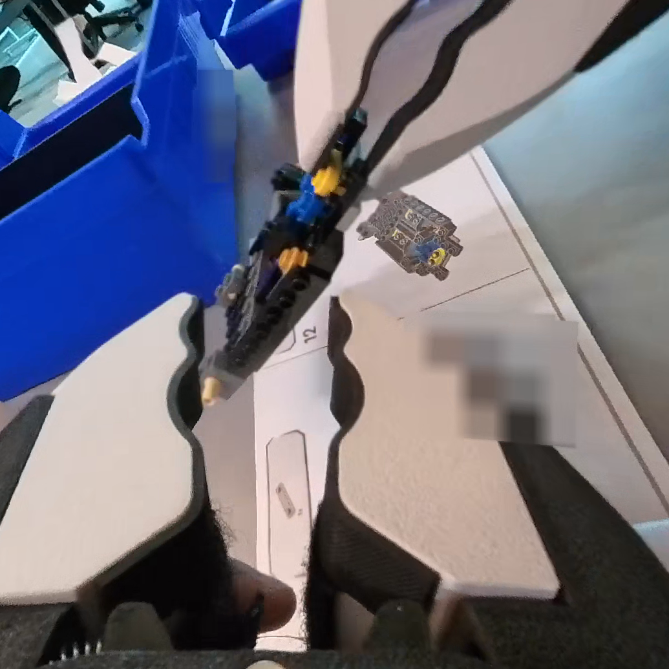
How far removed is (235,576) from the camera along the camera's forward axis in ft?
0.554

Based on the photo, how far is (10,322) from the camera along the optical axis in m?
0.254

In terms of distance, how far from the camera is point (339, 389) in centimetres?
10.8

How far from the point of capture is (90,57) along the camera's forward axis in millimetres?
608

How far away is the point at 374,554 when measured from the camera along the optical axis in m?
0.070

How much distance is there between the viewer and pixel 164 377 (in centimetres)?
9.4

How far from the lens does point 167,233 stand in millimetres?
232

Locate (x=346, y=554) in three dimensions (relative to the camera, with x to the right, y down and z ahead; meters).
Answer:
(0.001, 0.031, 0.073)

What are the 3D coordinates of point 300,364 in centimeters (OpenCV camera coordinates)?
(-1.7, 1.3, 22.7)

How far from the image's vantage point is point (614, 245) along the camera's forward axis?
201 mm

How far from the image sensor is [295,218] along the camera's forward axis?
0.138 meters
